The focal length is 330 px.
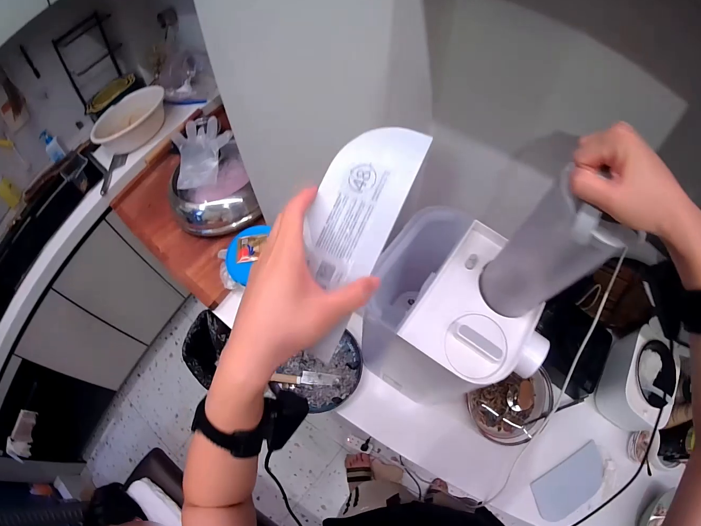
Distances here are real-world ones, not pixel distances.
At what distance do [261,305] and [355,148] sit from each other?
154 mm

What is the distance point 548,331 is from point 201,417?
753mm

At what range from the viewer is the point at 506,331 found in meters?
0.394

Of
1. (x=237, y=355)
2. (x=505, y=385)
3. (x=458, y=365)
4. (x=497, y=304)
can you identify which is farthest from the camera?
(x=505, y=385)

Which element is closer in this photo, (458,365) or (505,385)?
(458,365)

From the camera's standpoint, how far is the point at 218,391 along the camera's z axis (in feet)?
0.765

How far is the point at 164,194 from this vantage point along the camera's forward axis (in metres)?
0.934

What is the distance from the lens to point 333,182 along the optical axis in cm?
28.1

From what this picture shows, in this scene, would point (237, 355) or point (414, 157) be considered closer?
point (237, 355)

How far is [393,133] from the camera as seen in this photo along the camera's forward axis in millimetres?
263

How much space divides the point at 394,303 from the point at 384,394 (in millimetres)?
195

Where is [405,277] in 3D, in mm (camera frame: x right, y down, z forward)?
(104, 27, 607)

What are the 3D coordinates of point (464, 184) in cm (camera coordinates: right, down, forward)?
(17.3, -12.1, 46.7)

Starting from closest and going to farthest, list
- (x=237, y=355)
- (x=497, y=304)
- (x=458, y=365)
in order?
(x=237, y=355)
(x=458, y=365)
(x=497, y=304)

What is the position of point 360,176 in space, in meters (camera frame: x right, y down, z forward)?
(0.008, -0.074, 0.272)

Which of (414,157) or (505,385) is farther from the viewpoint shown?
(505,385)

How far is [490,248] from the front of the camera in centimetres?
45.7

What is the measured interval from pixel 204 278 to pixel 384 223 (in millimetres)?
640

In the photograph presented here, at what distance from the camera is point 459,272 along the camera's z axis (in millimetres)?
431

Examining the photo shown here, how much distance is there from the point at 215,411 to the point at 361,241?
187mm

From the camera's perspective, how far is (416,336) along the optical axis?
38.1cm

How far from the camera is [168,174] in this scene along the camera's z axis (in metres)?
0.993

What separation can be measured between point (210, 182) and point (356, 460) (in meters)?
1.267
